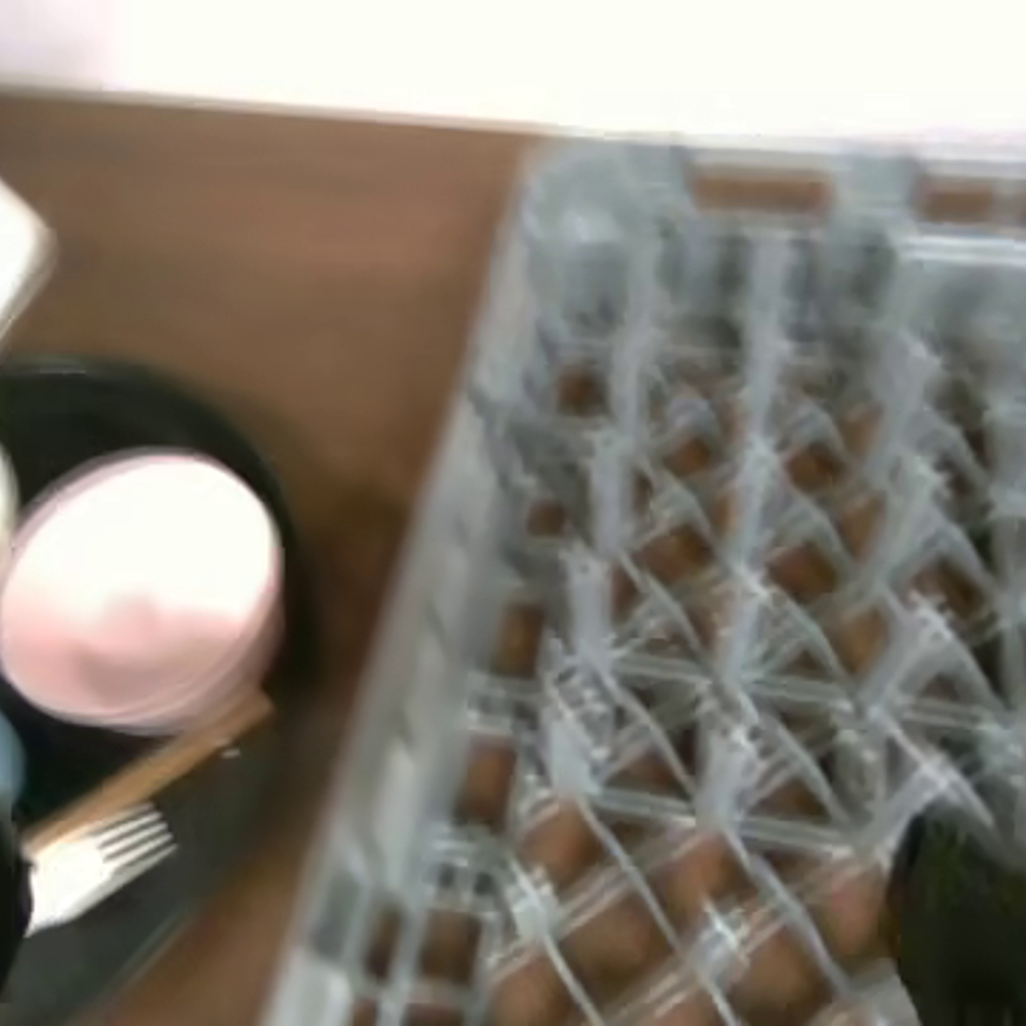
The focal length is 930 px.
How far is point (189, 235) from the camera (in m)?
0.580
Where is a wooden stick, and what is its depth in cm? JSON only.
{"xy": [186, 753], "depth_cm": 37.8}
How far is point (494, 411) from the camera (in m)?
0.372
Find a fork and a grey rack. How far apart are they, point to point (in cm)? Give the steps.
Fork: at (109, 853), depth ≈ 35.5 cm
Grey rack: at (896, 537), depth ≈ 35.1 cm
Offset across the image ≈ 32.5 cm
Depth offset = 35.5 − 35.1 = 0.4 cm
Straight-line distance = √(offset across the image² + depth offset²) = √(32.5² + 0.4²) = 32.5 cm
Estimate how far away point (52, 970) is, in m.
0.342
